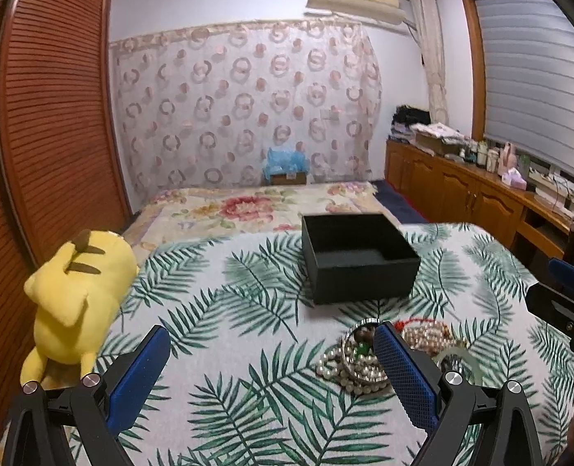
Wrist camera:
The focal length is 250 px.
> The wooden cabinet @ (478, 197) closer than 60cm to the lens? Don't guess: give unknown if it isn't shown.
no
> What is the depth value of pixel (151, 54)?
149.8cm
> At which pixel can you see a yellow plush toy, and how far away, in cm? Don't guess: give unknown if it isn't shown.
(80, 300), 37.1cm
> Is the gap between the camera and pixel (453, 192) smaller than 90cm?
no
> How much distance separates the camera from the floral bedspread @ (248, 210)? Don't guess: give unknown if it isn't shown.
124.2cm
